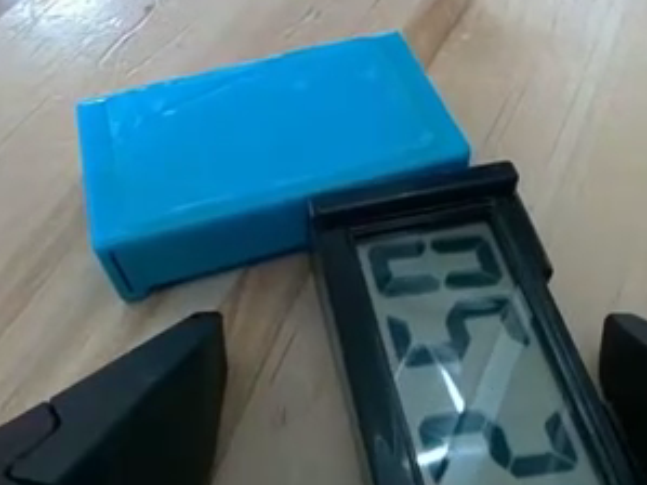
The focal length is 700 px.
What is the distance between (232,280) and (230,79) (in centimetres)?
3.6

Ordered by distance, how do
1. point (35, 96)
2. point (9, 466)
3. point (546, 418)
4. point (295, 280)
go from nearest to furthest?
point (9, 466) → point (546, 418) → point (295, 280) → point (35, 96)

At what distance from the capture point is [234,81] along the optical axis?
12.3 cm

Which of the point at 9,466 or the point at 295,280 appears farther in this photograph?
the point at 295,280

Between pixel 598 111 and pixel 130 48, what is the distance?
95mm

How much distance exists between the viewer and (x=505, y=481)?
0.088 meters

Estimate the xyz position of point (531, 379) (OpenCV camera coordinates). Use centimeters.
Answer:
(2.9, 1.9, 9.6)

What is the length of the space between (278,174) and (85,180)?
0.100 feet

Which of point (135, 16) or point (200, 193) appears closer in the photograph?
point (200, 193)

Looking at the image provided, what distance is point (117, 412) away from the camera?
0.237 feet

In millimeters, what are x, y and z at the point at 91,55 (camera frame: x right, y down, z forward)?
(-48, -39, 146)

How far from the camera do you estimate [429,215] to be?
110 mm

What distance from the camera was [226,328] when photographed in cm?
11.0

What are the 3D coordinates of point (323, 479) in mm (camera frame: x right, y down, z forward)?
(0, 32, 97)

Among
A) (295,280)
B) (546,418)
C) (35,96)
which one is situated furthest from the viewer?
(35,96)

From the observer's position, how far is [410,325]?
100mm

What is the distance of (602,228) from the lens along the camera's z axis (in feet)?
0.383

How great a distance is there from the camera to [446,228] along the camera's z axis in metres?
0.110

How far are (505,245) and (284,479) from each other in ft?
0.155

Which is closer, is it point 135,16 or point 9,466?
point 9,466

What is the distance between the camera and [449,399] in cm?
9.4

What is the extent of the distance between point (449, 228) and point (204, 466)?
0.166 ft

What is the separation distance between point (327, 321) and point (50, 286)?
0.151ft
